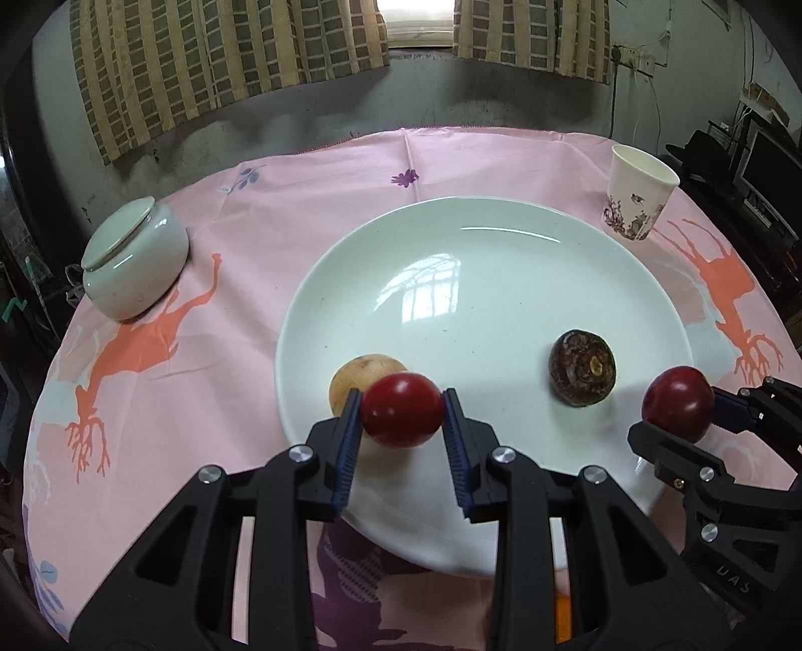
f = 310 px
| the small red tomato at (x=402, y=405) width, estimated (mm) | 30 |
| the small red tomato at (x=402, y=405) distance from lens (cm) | 10.4 |
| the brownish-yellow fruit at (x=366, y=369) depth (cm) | 13.9 |
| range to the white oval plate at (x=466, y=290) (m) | 0.209 |
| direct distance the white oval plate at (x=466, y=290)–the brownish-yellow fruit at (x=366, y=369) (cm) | 10.2 |
